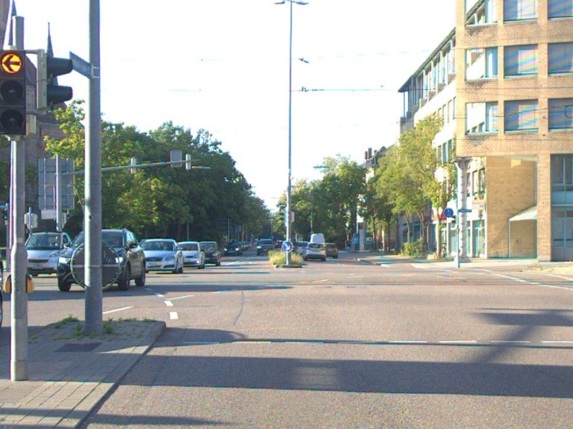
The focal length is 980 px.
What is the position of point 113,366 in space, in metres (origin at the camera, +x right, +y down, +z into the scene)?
(-1.91, 1.60, 10.87)

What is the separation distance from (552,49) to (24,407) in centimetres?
6102

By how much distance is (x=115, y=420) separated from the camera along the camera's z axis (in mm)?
8008

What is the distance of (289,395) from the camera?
907 centimetres

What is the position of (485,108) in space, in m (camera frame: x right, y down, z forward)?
(13.57, -6.86, 66.47)

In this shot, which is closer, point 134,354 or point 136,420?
point 136,420

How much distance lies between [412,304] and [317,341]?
612cm

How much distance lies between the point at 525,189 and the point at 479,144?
1184 centimetres

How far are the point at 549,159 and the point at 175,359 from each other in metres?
56.5

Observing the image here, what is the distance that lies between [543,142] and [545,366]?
2208 inches

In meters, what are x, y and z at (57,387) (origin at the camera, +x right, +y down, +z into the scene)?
(-2.21, 1.59, 9.50)

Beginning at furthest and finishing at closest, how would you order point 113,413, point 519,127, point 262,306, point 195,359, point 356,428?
point 519,127, point 262,306, point 195,359, point 113,413, point 356,428

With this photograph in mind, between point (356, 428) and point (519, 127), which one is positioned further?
point (519, 127)

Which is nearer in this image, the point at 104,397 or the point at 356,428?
the point at 356,428

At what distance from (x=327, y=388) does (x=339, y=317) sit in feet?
23.7

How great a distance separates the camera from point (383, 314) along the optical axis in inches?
677

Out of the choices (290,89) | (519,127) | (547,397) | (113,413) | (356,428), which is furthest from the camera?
(519,127)

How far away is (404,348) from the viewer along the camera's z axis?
12431 mm

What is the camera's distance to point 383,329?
14747mm

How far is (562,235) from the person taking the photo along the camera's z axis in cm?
6503

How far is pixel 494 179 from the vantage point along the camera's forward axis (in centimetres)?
7632

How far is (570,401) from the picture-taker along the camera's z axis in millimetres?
8681

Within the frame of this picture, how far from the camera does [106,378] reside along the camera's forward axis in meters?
9.96
